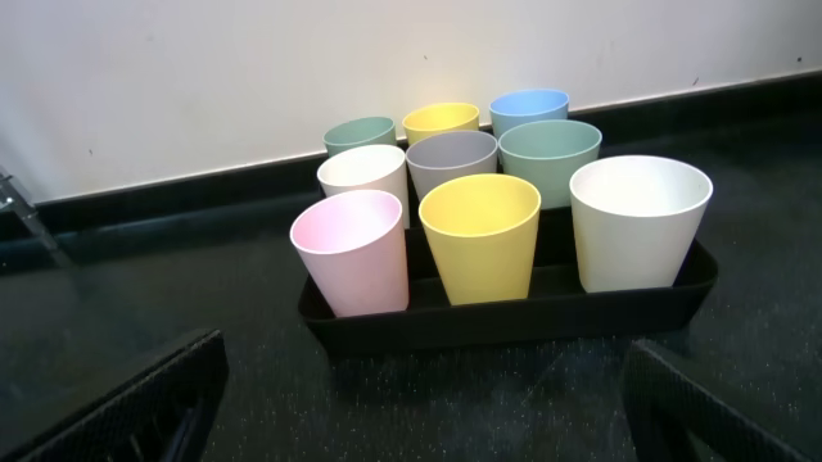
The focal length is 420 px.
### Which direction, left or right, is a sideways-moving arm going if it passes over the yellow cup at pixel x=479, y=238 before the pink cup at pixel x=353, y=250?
left

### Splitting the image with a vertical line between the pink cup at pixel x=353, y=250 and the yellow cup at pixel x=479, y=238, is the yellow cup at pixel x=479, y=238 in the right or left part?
right

